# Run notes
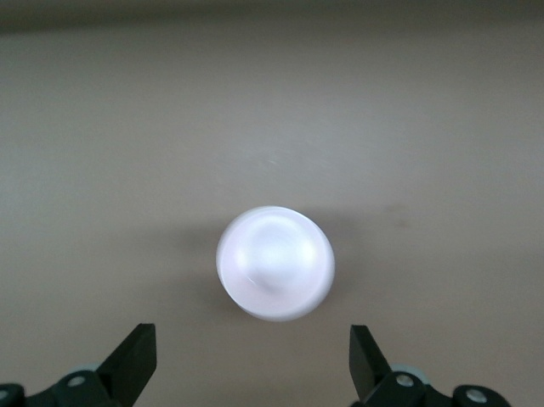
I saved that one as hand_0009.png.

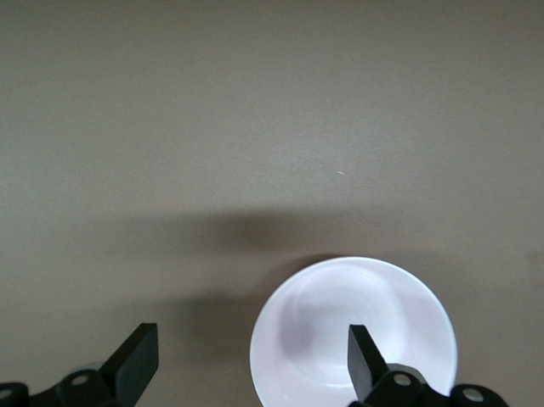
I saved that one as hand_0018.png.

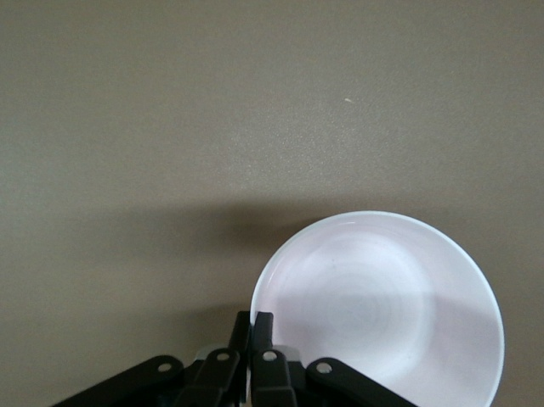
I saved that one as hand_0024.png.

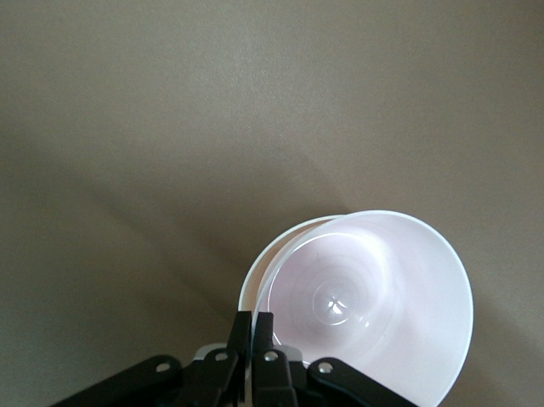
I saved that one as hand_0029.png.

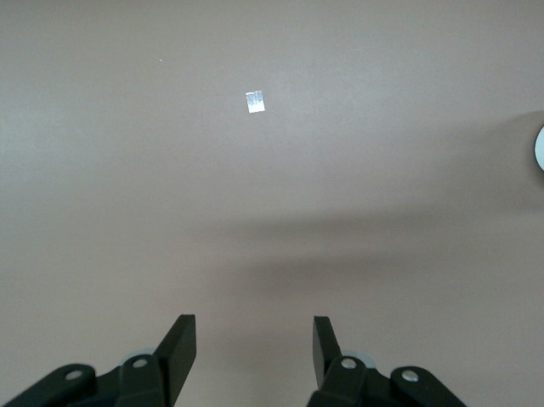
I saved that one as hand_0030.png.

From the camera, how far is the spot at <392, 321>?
0.530 meters
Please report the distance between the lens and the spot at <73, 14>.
0.509 meters
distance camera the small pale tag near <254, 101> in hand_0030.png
0.498 meters
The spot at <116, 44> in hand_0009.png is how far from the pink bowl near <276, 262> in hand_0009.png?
0.315 meters
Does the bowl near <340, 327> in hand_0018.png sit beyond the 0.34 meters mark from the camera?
no
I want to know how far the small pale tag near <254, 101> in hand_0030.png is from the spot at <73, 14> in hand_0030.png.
0.316 meters
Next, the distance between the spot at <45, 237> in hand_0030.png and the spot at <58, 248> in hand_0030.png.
0.029 meters
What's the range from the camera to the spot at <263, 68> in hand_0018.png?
0.230 meters
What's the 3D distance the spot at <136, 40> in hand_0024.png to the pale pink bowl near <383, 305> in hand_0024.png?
0.208 meters
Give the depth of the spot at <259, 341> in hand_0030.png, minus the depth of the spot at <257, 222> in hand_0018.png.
0.330 meters
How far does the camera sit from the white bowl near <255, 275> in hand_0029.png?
0.203 meters
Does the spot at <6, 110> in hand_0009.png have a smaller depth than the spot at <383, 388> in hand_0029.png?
no
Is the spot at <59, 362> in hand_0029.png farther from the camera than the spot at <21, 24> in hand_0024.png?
yes
